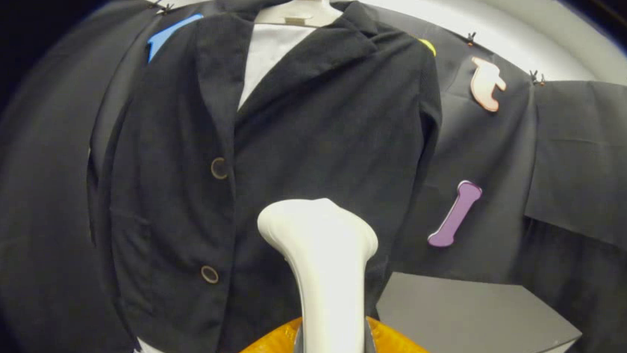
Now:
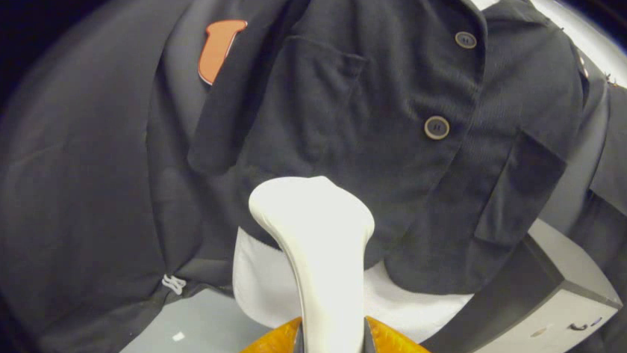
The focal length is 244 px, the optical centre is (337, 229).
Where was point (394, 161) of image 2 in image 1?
[189, 297]
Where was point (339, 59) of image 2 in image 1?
[136, 224]
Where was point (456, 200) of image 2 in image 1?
[251, 319]
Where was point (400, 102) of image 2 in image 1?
[176, 254]
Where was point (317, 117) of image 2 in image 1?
[138, 270]
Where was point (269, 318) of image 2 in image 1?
out of view
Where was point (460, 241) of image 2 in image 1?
hidden
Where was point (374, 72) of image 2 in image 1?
[155, 232]
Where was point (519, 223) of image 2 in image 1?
hidden
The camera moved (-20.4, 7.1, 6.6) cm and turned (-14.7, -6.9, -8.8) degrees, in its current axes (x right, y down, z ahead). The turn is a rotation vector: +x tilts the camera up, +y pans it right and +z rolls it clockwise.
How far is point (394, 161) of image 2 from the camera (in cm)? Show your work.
Match in image 1: (189, 297)
Lens distortion: too large to triangulate
Depth ≈ 21.0 cm
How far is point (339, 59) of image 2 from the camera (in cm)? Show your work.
Match in image 1: (136, 224)
Lens distortion: too large to triangulate
Depth ≈ 16.3 cm
